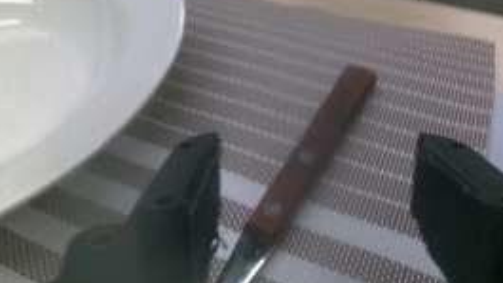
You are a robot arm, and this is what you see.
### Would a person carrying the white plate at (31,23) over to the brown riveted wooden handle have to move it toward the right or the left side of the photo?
right

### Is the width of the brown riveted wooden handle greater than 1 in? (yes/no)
no

